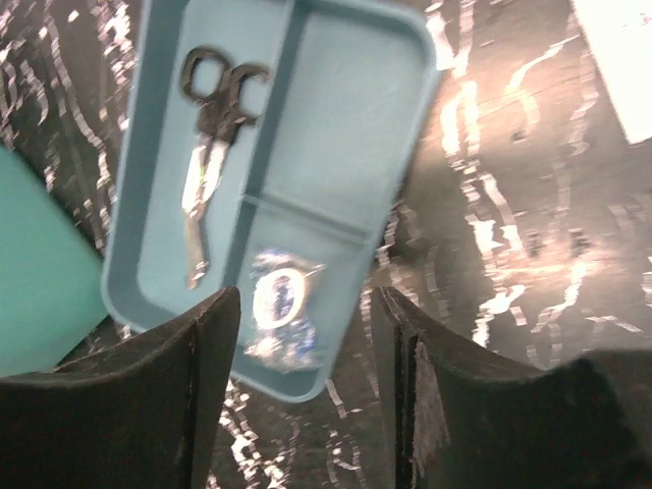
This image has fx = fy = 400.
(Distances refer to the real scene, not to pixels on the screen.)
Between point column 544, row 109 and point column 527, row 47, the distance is 0.031 meters.
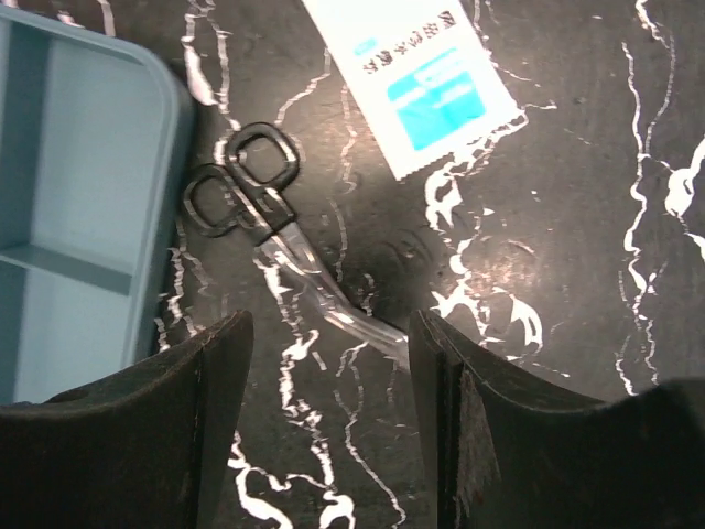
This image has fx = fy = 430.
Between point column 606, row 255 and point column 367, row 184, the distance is 0.117 meters.
